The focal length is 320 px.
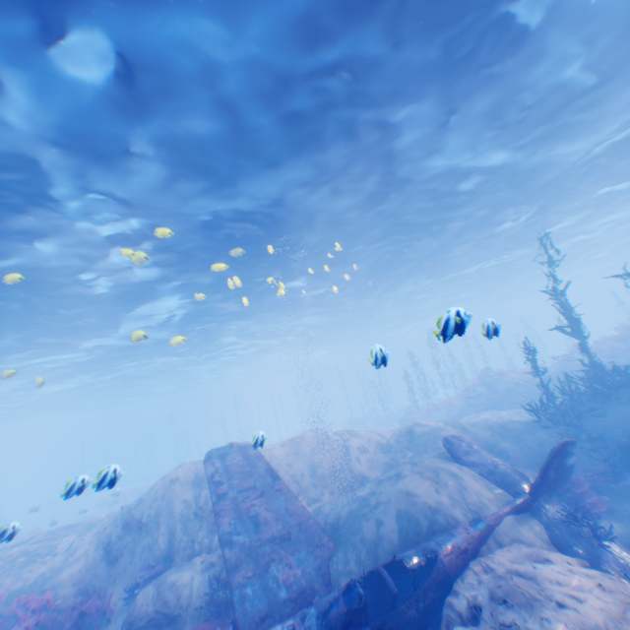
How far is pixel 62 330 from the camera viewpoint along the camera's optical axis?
20266 millimetres

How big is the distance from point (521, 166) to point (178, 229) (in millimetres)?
16346

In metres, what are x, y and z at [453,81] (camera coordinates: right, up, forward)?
(4.28, 7.23, 9.74)

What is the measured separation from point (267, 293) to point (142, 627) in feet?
59.2

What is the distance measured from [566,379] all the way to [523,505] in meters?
6.91

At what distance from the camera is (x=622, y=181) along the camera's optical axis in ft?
65.2

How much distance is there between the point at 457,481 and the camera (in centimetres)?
808

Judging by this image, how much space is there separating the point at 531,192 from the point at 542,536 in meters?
18.0

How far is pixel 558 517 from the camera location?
7.43m

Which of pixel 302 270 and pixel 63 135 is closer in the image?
pixel 63 135

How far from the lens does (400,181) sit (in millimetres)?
14023

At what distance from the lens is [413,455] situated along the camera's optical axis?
11.7 m

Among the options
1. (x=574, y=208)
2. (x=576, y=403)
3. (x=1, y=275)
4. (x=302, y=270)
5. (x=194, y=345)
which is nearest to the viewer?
(x=576, y=403)

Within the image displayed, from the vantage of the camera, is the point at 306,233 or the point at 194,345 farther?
the point at 194,345

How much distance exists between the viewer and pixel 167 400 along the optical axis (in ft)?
232

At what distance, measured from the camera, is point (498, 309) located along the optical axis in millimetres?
63656

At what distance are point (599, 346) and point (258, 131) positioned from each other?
25042mm

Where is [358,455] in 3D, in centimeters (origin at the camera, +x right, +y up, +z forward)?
(174, -556, 1248)

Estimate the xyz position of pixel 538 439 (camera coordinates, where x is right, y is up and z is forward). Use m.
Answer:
(7.84, -4.36, 11.02)

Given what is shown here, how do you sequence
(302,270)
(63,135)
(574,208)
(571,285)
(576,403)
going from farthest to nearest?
(571,285) → (574,208) → (302,270) → (576,403) → (63,135)

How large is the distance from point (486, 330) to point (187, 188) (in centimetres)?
1056

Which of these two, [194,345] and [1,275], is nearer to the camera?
[1,275]

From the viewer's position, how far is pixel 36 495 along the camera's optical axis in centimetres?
6781
